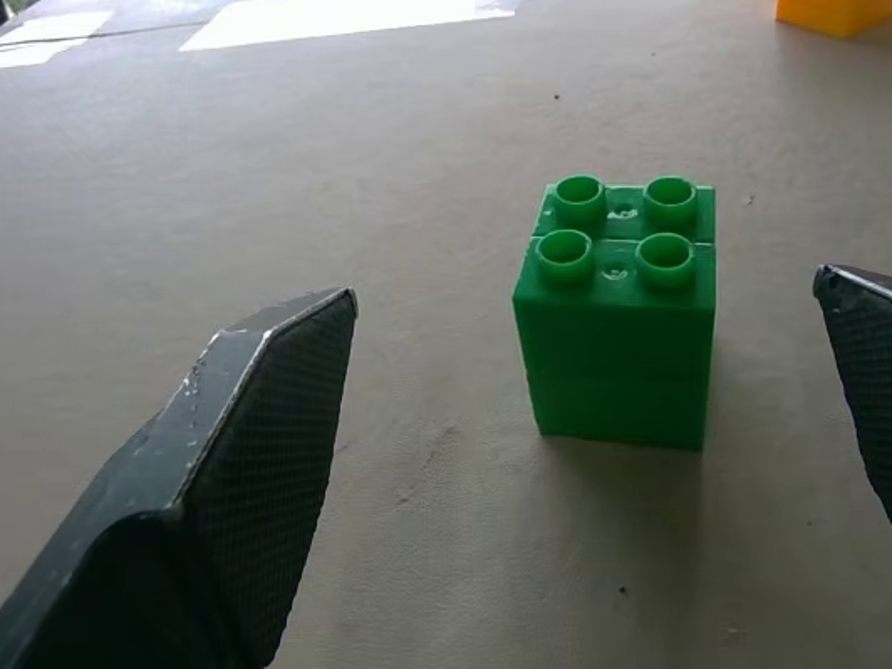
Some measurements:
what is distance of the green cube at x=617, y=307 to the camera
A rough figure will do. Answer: 11 centimeters
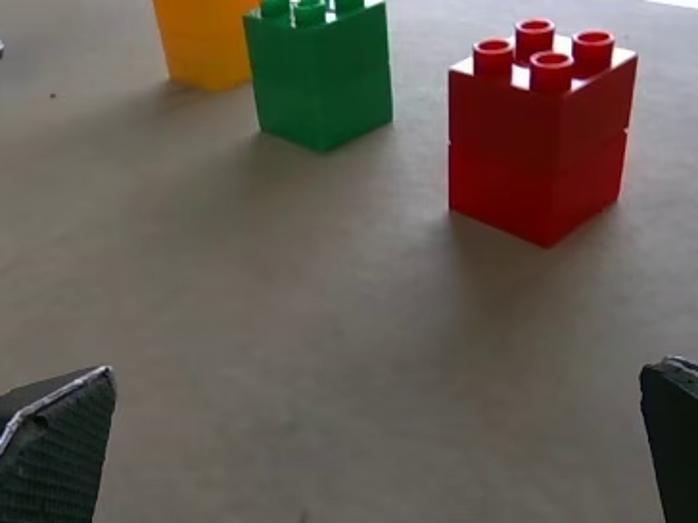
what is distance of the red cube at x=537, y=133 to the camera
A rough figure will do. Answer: 17 centimeters
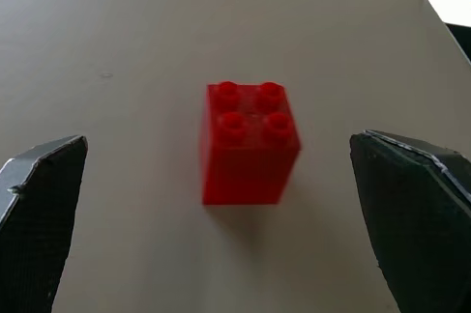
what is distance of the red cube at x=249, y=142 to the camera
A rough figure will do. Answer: 13 centimeters
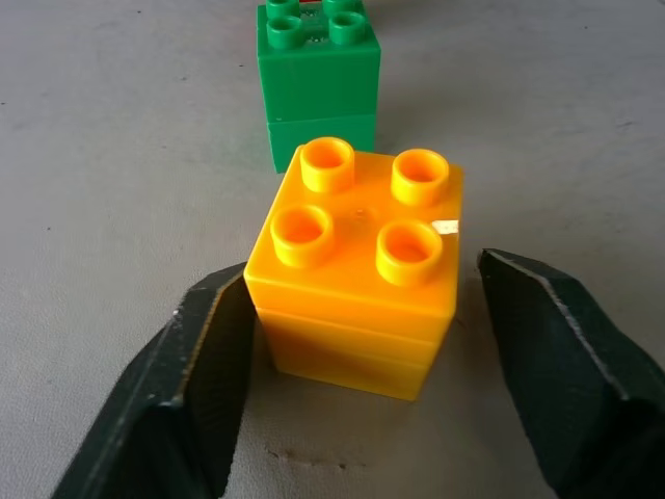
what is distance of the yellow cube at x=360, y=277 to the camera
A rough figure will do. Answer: 7 centimeters
